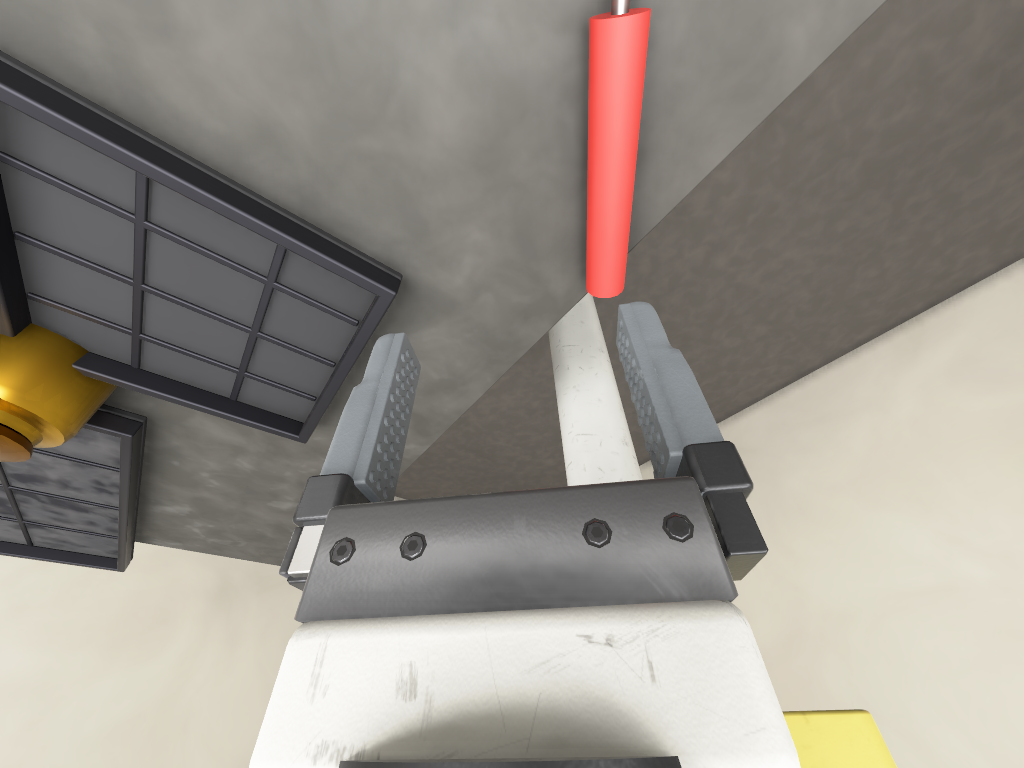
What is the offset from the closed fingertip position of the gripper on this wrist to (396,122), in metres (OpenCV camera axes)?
(-0.062, -0.125, 0.078)

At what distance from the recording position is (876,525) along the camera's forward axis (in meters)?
1.14

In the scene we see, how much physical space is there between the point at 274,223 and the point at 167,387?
0.21 m

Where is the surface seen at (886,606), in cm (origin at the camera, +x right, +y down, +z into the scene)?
(102.9, 61.1, 105.6)

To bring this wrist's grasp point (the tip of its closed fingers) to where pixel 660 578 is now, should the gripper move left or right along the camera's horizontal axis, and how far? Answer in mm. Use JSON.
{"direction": "right", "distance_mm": 22}

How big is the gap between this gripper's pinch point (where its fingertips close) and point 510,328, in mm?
186

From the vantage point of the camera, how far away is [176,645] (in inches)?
52.57

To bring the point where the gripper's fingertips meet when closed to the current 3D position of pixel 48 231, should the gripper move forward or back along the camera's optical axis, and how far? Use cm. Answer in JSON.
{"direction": "forward", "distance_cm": 11.1}

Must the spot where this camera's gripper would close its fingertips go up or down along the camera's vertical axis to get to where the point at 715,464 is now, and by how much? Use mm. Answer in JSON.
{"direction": "down", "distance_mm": 32}

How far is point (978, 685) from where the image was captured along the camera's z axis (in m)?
0.89

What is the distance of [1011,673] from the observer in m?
0.86

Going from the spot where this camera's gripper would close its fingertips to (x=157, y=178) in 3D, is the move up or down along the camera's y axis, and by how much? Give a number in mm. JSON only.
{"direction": "up", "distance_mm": 93}

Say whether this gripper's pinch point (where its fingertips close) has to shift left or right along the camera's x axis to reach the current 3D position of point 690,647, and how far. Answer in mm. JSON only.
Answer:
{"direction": "right", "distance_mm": 23}

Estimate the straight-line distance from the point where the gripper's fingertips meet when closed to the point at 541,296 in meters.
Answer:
0.17

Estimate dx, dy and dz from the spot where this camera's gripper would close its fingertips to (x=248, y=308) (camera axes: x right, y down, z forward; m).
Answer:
(-0.196, -0.040, 0.156)

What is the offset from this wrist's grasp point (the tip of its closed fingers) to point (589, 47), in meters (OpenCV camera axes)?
(0.035, -0.139, 0.048)

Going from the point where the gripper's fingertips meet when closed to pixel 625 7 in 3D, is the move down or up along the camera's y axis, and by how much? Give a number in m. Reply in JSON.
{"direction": "up", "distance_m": 0.145}

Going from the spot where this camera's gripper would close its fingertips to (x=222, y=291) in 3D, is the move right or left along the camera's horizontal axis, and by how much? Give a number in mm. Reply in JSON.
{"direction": "left", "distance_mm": 207}

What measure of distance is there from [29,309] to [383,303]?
0.880ft

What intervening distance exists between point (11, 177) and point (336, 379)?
0.20 meters
